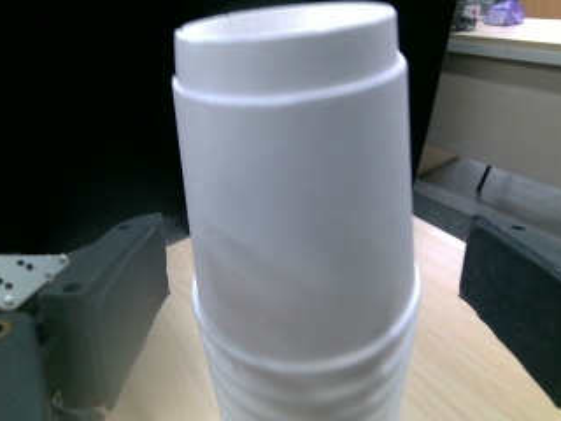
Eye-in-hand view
| closer to camera (pixel [439, 35] vs pixel [468, 58]) | pixel [439, 35] |
| farthest of pixel [498, 367] and pixel [518, 44] | pixel [518, 44] |
| pixel [435, 365] distance to camera (millimetres) | 387 |
| pixel [491, 379] range from camera (millimetres) | 370 |
| true distance pixel [435, 365] to pixel [498, 367] (millimetres) | 62 |
| camera range to pixel [493, 374] (millimetres) | 375 |
| est. distance pixel [468, 58] to pixel [491, 379] (millimetres) | 1581 |
